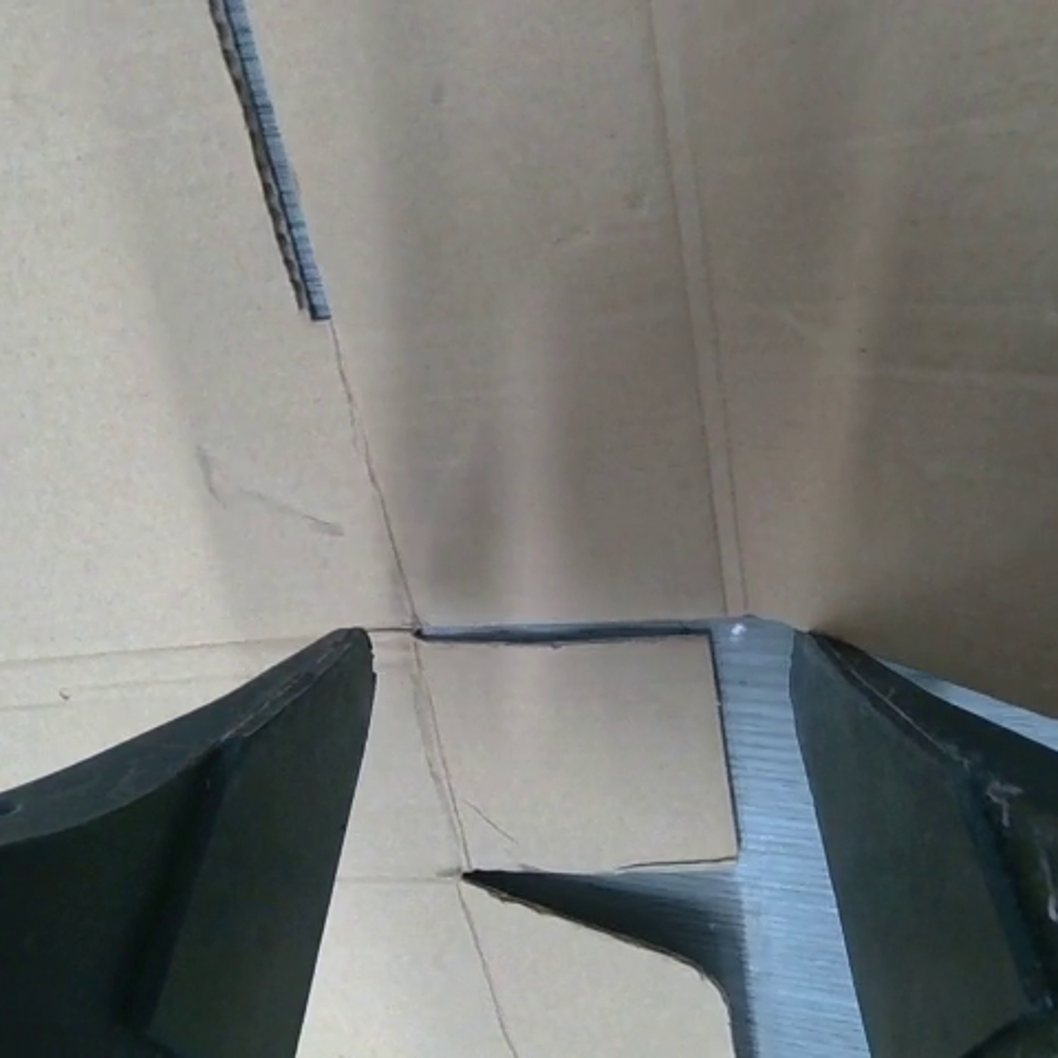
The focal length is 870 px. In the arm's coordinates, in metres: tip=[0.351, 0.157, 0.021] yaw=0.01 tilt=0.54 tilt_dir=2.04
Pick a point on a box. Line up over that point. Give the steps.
Box: pixel (609, 309)
Where the gripper would land: (587, 617)
Gap right in the picture ≈ 0.005 m
Gap up in the picture ≈ 0.056 m
Picture right, in the arm's axes = (cos(yaw), sin(yaw)) = (cos(0.01), sin(0.01)) = (1.000, 0.010)
Picture up, in the arm's axes = (-sin(yaw), cos(yaw)) = (-0.010, 1.000)
Move = gap right · picture right + gap up · picture up = 0.005 · (1.000, 0.010) + 0.056 · (-0.010, 1.000) = (0.004, 0.056) m
New position = tip + move = (0.351, 0.157) + (0.004, 0.056) = (0.355, 0.213) m
Distance to move = √(0.004² + 0.056²) = 0.056 m
Lined up before moving (within 0.02 m)? 0.056 ≥ 0.02, so no
